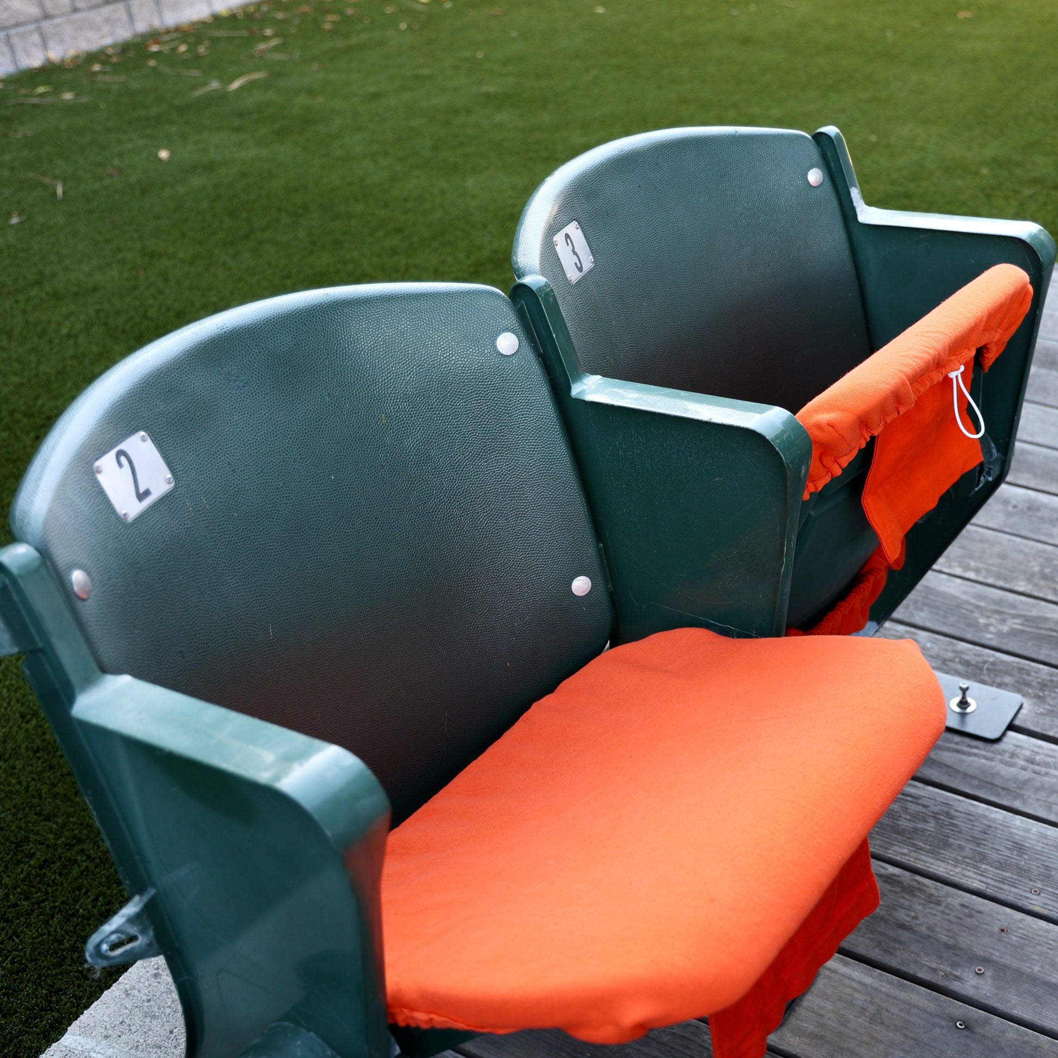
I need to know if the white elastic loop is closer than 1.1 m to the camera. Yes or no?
no
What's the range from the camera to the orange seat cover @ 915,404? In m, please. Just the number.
1.57
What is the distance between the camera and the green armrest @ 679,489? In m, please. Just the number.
1.48
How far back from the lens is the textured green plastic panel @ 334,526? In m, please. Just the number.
1.38
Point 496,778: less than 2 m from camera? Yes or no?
yes
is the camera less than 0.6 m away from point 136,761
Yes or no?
no
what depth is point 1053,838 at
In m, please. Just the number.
1.78
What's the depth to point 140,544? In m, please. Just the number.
1.26
